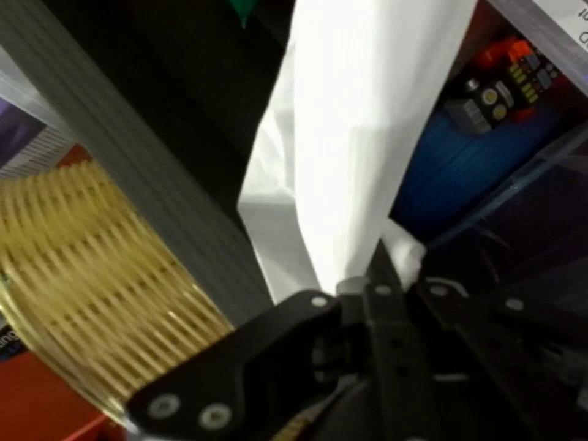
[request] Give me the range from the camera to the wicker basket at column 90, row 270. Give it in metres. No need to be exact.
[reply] 0.19 m or so.
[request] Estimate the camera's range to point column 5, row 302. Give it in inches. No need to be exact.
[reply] It's roughly 7 in from the lens.
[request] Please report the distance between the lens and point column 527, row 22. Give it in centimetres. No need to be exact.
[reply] Maybe 24 cm.
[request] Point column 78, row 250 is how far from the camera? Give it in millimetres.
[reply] 187 mm.
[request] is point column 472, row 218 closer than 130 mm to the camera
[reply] no
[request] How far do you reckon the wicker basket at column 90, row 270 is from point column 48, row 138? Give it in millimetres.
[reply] ~218 mm
